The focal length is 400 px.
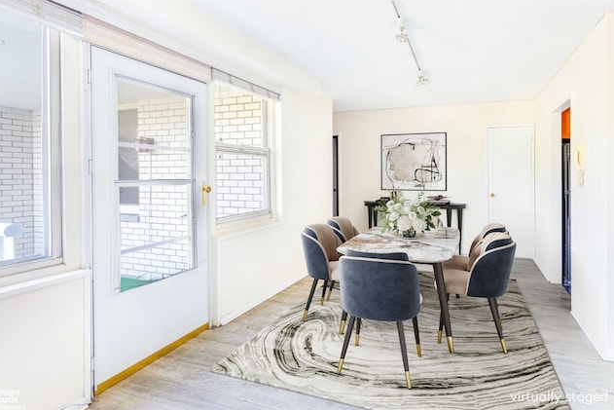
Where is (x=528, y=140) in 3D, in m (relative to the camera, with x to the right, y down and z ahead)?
(3.32, -0.96, 6.01)

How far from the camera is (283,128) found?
4510mm

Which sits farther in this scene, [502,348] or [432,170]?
[432,170]

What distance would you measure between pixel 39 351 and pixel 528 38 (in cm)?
410

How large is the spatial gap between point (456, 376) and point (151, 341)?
6.70 feet

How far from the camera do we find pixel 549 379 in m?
2.47

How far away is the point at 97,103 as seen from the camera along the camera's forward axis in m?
2.37

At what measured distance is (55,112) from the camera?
2.16 meters

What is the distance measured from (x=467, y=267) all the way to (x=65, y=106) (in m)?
3.26

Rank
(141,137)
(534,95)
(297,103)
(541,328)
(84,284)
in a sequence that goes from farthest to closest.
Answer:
(534,95)
(297,103)
(541,328)
(141,137)
(84,284)

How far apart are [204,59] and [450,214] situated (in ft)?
14.6

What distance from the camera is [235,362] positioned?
108 inches

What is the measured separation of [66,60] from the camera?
218 cm

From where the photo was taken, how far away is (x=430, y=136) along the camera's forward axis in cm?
645

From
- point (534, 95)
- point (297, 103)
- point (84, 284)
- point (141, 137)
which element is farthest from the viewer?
point (534, 95)

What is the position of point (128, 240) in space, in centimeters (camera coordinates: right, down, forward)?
(-117, 23, 264)

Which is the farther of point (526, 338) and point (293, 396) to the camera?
point (526, 338)

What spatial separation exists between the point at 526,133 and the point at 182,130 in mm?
5175

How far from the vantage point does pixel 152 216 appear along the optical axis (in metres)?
2.83

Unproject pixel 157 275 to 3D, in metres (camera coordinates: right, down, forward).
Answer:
(-1.07, 0.50, 2.87)

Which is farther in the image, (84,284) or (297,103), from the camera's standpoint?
(297,103)

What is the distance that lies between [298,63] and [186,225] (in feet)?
6.86

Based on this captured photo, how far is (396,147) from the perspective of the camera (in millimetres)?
6637
